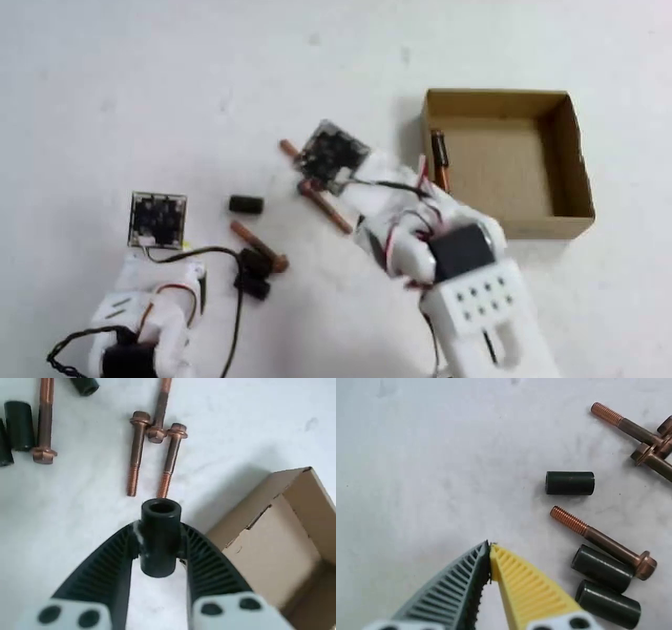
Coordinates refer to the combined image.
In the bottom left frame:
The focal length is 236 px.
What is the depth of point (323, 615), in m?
0.28
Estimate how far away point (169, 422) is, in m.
0.23
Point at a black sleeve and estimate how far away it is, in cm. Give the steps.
Position in the image: (159, 546)
Endpoints: (157, 498), (158, 577)
Apparent size = √((158 - 157)² + (577 - 498)²) = 79 px
Actual size ≈ 4.1 cm
Distance = focal length × actual size / apparent size = 236 × 4.1 / 79 = 12.2 cm
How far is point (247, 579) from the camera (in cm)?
25.4
